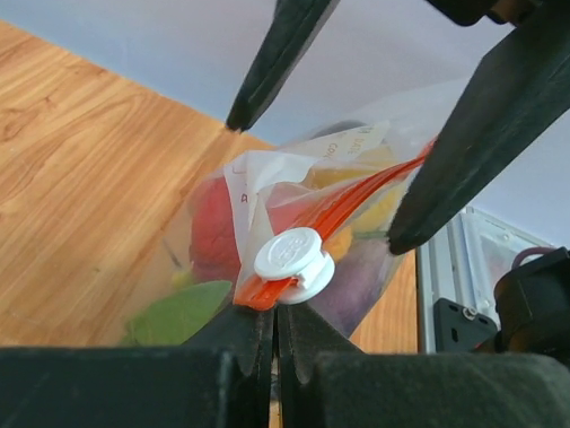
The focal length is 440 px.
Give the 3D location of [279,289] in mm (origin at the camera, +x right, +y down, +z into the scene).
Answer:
(-1, 17, 98)

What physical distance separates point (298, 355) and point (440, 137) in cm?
6.4

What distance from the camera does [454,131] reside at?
0.334 ft

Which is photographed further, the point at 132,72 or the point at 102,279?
the point at 132,72

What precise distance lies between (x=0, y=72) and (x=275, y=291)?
491 millimetres

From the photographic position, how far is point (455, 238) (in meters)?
0.560

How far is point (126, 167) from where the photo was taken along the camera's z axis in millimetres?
426

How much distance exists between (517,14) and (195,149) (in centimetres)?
39.6

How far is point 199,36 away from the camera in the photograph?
1.816 feet

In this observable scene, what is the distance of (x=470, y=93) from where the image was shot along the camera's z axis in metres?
0.109

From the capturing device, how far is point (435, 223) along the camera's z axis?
92 millimetres

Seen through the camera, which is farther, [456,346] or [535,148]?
[535,148]

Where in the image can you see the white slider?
(294, 259)

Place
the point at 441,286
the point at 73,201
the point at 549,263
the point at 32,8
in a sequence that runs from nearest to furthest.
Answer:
the point at 549,263 → the point at 73,201 → the point at 441,286 → the point at 32,8

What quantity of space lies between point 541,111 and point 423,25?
0.467 meters

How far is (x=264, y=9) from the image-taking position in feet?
1.698

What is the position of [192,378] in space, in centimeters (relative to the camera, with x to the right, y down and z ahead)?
(-0.7, 1.3, 3.4)

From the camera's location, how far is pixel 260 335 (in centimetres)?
8.7

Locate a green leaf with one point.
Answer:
(176, 314)
